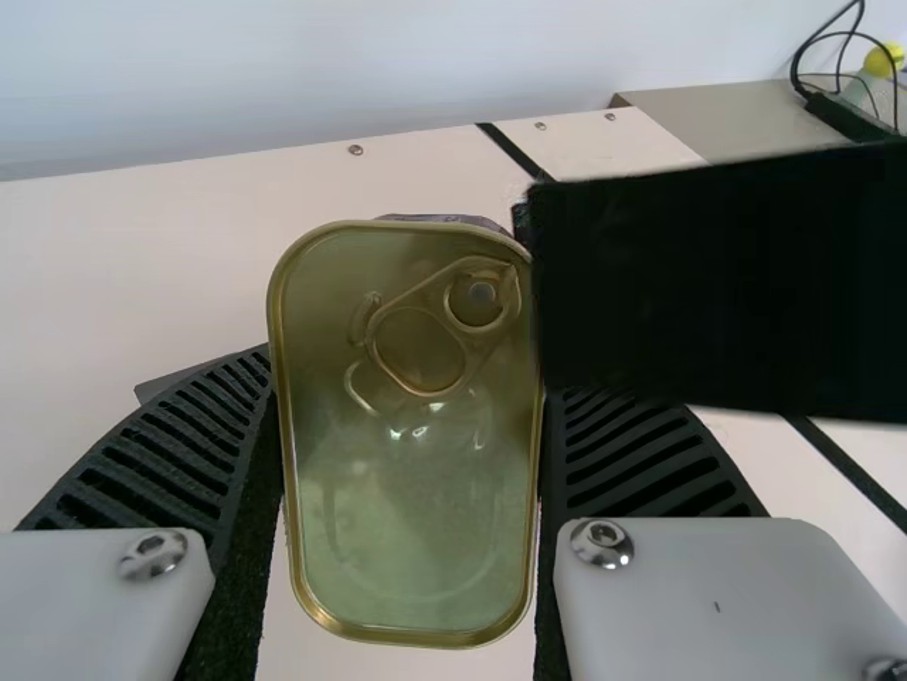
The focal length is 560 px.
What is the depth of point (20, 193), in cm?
38.3
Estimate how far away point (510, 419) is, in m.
0.11
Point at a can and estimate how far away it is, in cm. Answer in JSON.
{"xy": [413, 554], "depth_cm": 11.4}
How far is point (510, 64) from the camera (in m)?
0.66
